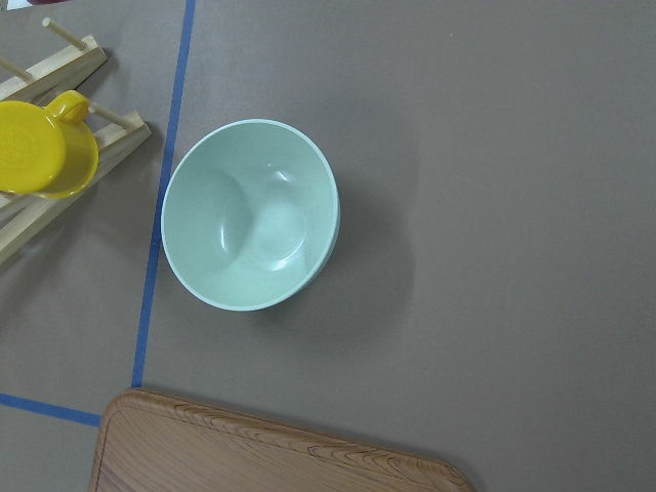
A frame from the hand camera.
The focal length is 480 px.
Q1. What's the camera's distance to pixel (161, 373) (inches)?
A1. 15.5 inches

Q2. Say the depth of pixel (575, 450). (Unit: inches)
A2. 11.8 inches

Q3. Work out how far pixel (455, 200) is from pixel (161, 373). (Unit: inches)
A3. 10.7 inches

